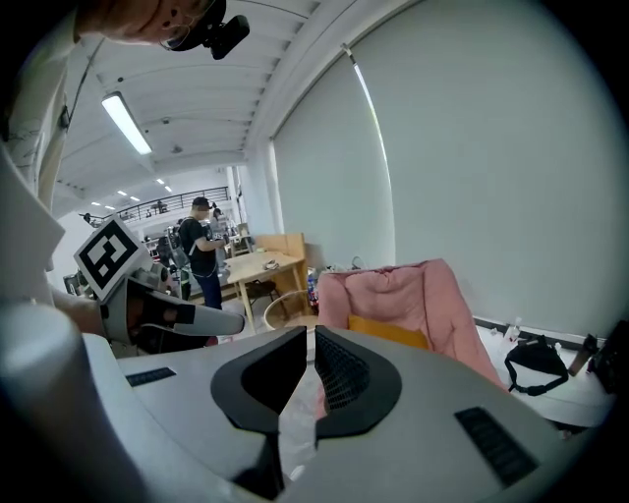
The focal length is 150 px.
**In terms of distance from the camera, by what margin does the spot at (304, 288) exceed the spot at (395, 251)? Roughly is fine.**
roughly 0.7 m

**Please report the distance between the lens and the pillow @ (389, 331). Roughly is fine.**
roughly 0.5 m

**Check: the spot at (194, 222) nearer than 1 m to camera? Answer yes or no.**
no

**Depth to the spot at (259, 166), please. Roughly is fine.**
roughly 2.2 m

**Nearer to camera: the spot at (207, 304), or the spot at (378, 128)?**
the spot at (378, 128)

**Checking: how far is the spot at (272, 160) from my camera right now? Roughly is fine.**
roughly 2.1 m

